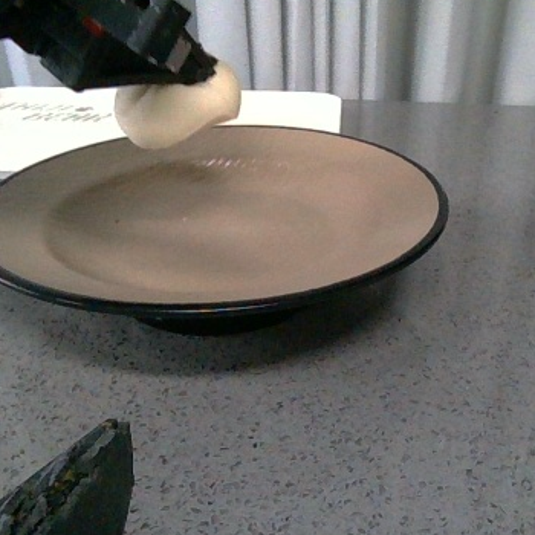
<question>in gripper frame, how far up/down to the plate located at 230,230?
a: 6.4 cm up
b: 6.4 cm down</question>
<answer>b</answer>
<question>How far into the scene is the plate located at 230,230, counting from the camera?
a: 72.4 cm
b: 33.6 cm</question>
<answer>b</answer>
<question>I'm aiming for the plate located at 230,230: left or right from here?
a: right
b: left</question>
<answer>b</answer>
